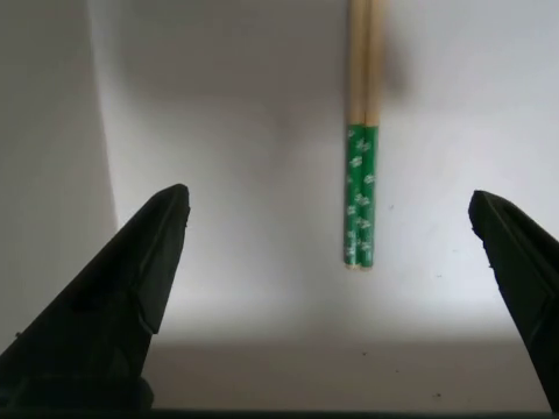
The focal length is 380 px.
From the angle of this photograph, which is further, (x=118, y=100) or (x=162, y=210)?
(x=118, y=100)

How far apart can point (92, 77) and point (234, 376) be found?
181mm

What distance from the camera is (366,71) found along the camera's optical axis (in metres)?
0.172

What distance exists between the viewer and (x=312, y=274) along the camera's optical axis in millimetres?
216

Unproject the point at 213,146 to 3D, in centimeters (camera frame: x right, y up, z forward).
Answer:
(-3.2, 3.1, 18.9)

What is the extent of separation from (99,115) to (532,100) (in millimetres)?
204

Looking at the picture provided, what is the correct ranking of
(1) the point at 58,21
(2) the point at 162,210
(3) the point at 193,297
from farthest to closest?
(3) the point at 193,297 → (1) the point at 58,21 → (2) the point at 162,210

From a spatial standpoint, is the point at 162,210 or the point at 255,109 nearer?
the point at 162,210

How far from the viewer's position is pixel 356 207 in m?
0.194

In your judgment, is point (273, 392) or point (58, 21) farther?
point (273, 392)

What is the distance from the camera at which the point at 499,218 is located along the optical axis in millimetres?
102

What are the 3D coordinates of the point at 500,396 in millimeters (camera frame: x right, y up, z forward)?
(146, -124, 241)

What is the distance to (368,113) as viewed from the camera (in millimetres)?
177

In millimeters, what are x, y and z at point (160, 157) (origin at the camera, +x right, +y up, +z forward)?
(-58, 25, 189)

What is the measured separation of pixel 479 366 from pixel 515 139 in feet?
0.468

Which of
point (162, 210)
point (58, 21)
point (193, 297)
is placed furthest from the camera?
point (193, 297)

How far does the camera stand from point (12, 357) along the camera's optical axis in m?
0.067

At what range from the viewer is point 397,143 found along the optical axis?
186 millimetres

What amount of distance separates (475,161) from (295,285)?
0.387 feet

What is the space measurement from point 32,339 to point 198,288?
14.6cm

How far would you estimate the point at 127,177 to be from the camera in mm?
190

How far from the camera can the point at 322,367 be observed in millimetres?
234

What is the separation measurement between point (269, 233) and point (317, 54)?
0.306 ft
